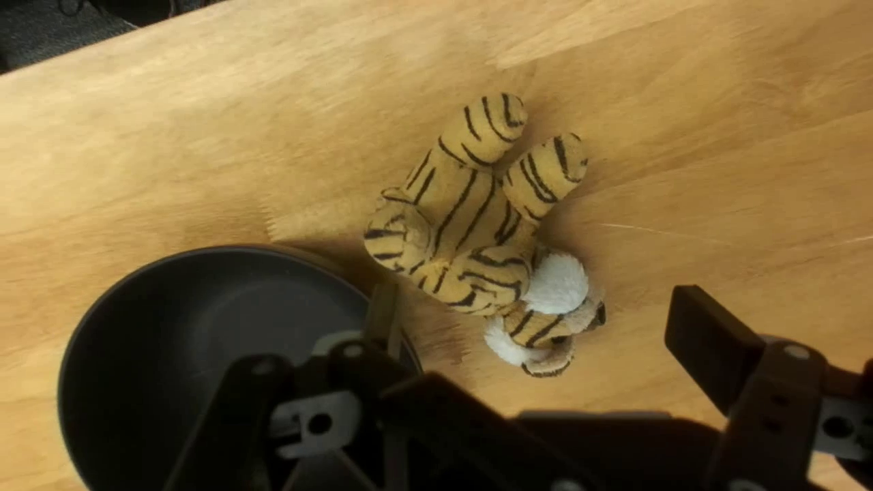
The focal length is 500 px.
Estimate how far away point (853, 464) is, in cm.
11.3
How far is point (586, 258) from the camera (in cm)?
28.3
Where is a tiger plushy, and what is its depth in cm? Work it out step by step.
Location: (450, 234)
Edge pixels: (423, 157), (601, 294)
Apparent span = √((601 - 423)² + (294 - 157)²) = 225 px
Real span ≈ 10.2 cm
Distance from the camera = focal length × real span / apparent span = 500 × 10.2 / 225 = 22.7 cm
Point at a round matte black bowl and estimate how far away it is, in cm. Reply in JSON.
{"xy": [219, 304], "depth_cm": 28.0}
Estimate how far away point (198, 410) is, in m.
0.294
